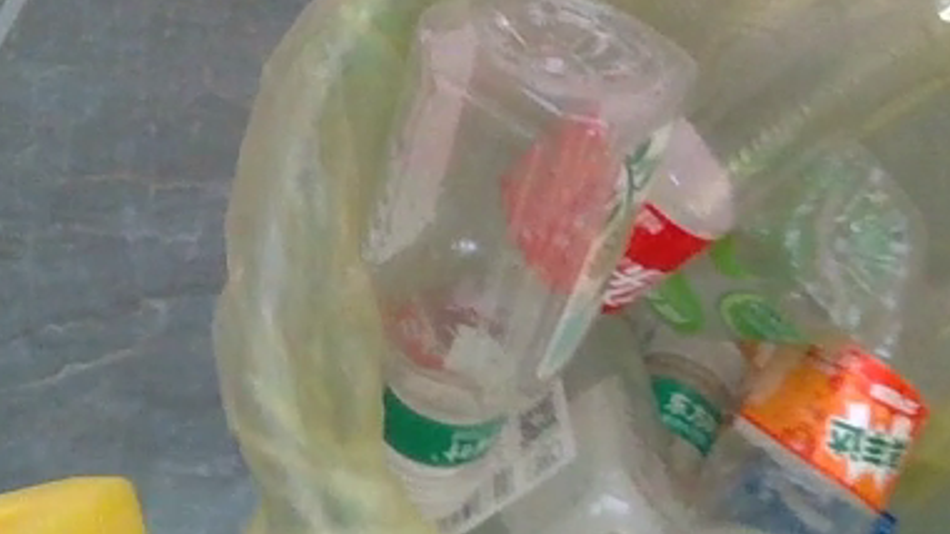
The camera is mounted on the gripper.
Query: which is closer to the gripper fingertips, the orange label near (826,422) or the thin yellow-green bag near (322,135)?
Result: thin yellow-green bag
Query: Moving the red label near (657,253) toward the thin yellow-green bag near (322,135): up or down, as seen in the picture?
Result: up
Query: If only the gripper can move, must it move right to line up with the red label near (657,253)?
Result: yes
